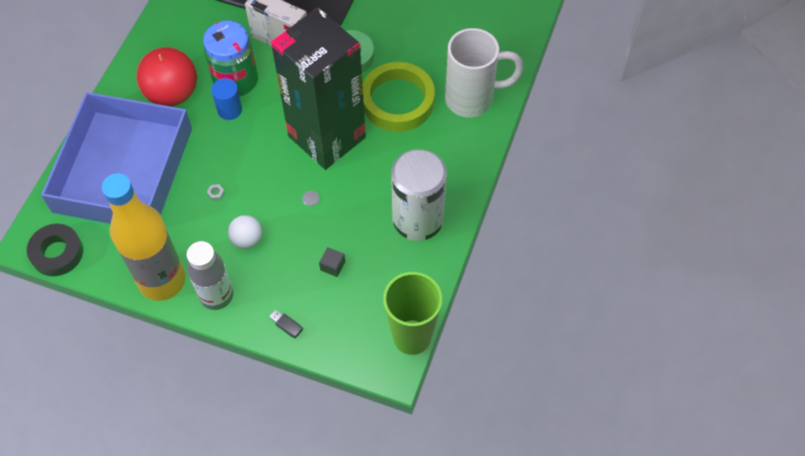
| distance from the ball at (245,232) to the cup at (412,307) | 0.23 meters |
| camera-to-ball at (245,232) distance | 1.28 meters |
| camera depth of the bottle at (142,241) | 1.15 meters |
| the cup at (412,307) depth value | 1.23 meters |
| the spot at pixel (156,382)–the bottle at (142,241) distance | 1.01 meters |
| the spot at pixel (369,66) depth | 1.44 meters |
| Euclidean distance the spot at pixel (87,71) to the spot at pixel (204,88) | 1.15 meters |
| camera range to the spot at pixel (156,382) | 2.09 meters |
